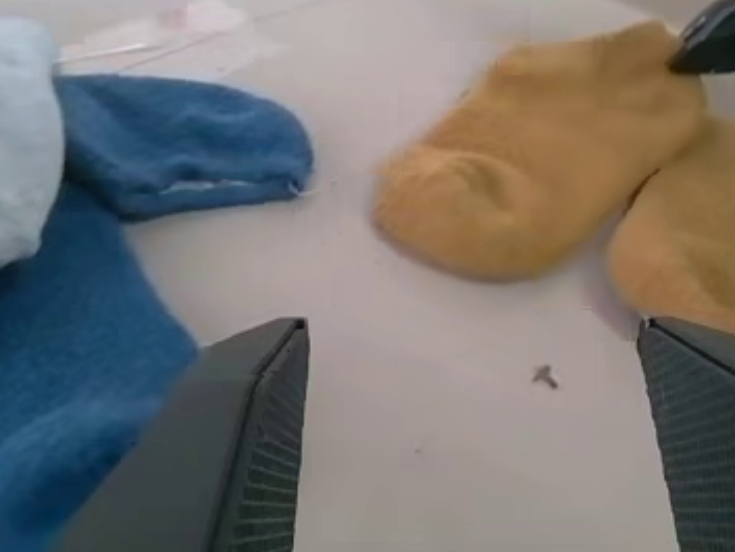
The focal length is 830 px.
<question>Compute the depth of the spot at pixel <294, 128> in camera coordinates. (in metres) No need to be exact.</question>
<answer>Around 0.30 metres</answer>
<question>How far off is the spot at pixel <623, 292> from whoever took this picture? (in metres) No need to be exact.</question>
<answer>Around 0.26 metres</answer>
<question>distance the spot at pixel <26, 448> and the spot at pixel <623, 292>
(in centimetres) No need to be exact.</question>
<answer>Around 18 centimetres</answer>
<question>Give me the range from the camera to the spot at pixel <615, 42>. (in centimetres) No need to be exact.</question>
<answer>Around 34 centimetres</answer>
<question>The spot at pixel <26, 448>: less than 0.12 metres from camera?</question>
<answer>Nope</answer>
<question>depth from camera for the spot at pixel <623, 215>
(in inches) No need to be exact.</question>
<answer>Around 12 inches</answer>
